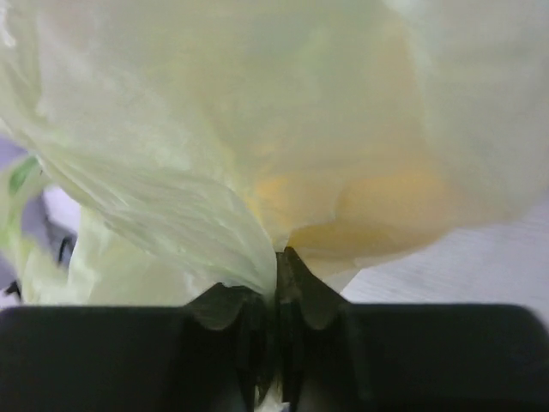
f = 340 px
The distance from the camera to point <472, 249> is 8.8 inches.
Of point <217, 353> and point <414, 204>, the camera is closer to point <217, 353>.
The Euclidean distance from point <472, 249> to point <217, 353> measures 8.8 inches.
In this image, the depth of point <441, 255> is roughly 9.4 inches.
